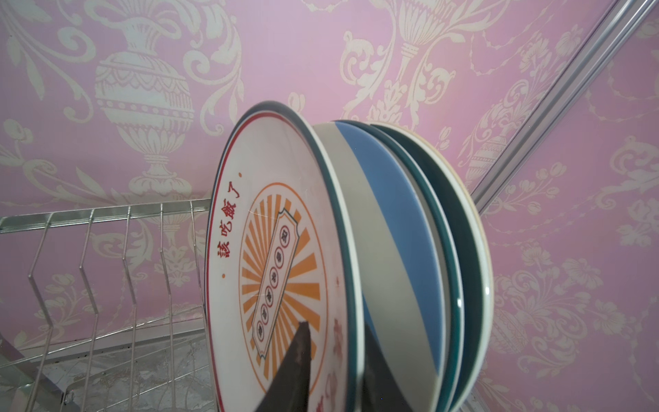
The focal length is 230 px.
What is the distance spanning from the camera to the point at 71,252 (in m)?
0.301

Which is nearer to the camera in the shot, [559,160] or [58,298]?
[58,298]

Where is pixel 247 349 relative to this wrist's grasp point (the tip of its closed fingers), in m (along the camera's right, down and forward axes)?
(-0.064, 0.058, 0.086)

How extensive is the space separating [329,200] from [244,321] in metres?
0.157

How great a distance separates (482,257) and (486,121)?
1.304ft

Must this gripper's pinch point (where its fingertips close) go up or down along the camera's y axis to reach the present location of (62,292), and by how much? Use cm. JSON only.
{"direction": "down", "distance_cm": 7.3}

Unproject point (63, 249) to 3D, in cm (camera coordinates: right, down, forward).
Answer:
(-34.3, 5.9, 29.5)

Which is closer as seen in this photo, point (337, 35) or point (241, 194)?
point (241, 194)

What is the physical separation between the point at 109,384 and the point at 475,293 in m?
0.526

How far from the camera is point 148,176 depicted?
0.279m

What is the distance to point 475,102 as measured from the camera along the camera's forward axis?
0.376 meters

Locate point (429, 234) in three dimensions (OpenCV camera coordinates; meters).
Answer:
(0.040, 0.013, 0.095)

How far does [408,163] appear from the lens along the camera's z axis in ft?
0.372

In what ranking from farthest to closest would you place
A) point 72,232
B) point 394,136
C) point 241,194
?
point 72,232 > point 241,194 > point 394,136

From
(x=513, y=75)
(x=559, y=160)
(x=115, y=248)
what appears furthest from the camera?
(x=559, y=160)

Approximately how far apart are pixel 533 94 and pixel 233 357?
569mm

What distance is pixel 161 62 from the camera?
0.728 feet

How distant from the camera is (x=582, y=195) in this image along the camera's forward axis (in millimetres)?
396

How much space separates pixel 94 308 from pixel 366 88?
51.8 cm

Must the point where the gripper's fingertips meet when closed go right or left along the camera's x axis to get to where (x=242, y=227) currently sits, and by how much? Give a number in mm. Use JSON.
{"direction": "left", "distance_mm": 70}

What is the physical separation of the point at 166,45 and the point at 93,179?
0.167 m

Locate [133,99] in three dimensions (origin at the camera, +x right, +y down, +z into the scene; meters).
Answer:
(-0.199, -0.095, 0.231)

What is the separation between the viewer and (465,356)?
4.00 inches

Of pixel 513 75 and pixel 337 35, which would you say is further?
pixel 513 75

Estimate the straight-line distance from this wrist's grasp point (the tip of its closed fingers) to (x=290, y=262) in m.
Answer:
0.055

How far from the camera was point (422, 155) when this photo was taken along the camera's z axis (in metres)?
0.124

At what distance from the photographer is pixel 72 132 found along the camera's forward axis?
230mm
